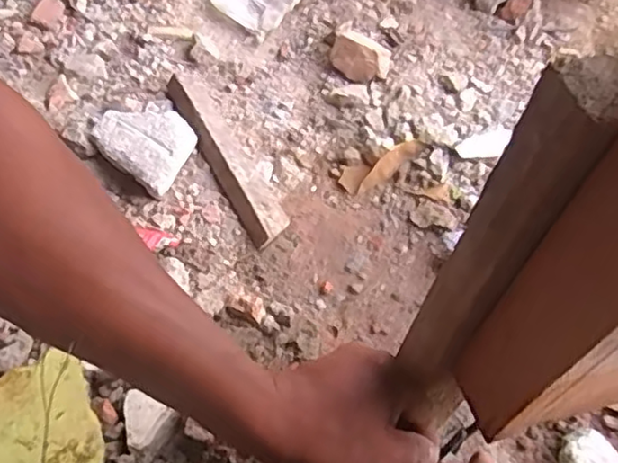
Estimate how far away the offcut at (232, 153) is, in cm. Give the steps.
Opposite edges: (176, 73), (274, 240)
True span ≈ 19.6 cm
Span in the image = √((274 - 176)² + (240 - 73)²) = 194 px
Focal length ≈ 640 px
Distance from the camera = focal length × true span / span in the image = 640 × 19.6 / 194 = 64.7 cm
